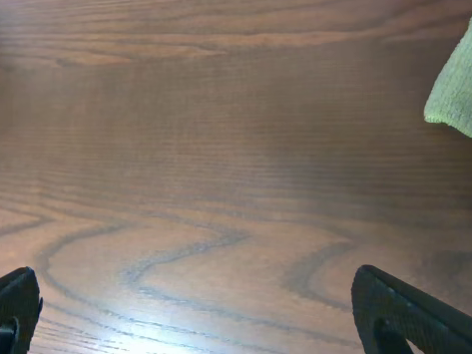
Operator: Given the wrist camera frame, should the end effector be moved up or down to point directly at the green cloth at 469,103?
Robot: up
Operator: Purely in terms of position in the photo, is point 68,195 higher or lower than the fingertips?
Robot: higher
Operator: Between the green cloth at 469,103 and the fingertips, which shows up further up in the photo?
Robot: the green cloth at 469,103
